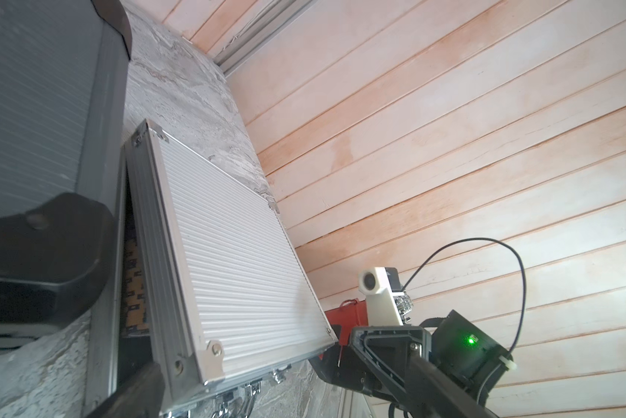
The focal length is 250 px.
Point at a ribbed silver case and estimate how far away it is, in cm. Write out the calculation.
Position in the image: (238, 320)
Opposite edges: (158, 127), (251, 380)
Size in pixels = √((251 − 158)² + (380 − 127)²) = 270 px
Real size ≈ 20.9 cm
Depth = focal length × real size / size in pixels = 250 × 20.9 / 270 = 19.4 cm
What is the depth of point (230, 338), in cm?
16.4
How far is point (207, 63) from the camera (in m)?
0.504
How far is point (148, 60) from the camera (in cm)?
34.0
